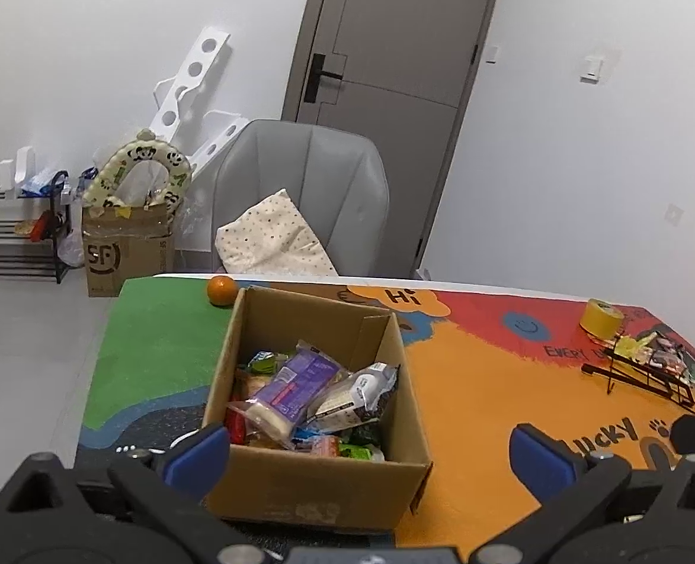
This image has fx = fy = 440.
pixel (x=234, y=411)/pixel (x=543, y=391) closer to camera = Pixel (x=234, y=411).
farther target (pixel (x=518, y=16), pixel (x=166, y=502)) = Pixel (x=518, y=16).
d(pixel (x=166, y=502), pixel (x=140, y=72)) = 2062 millimetres.
